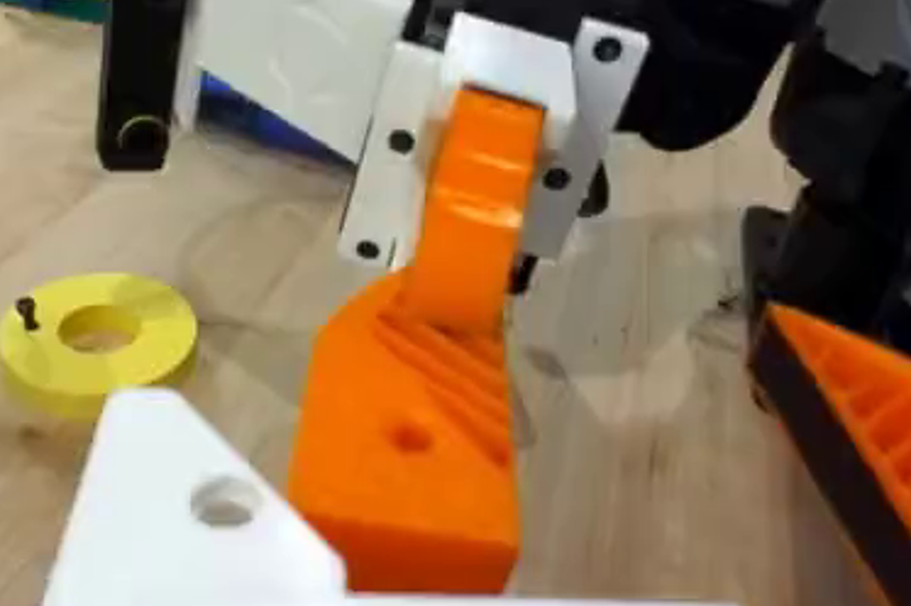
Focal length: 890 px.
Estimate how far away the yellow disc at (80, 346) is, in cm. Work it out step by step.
Real span ≈ 8.9 cm
Edges: (5, 379), (184, 301)
Span in pixels = √((184 − 5)² + (379 − 301)²) = 195 px
Depth = focal length × real span ÷ span in pixels = 890 × 8.9 ÷ 195 = 40.6 cm
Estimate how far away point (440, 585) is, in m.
0.15
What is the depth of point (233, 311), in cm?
45.7
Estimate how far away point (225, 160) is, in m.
0.59
